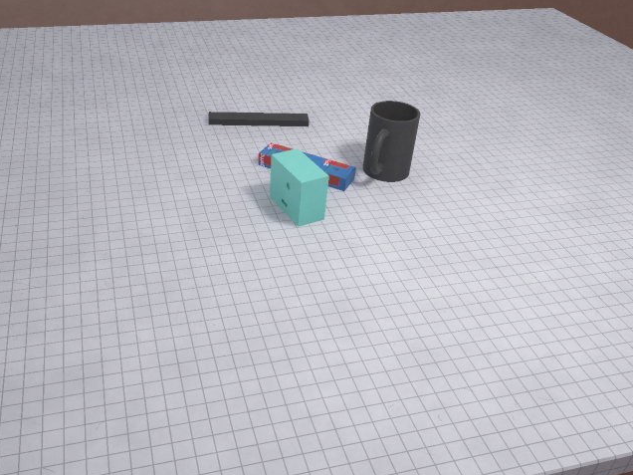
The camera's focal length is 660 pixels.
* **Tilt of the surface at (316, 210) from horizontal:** 90°
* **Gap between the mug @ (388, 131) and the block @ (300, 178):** 8.8 cm
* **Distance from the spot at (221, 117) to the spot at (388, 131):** 28.8 cm
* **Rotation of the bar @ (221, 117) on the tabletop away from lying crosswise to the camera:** 6°
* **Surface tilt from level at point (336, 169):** 1°
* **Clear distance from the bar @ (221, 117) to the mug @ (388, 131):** 13.1 cm
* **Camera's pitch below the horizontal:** 36°
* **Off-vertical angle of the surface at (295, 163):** 90°
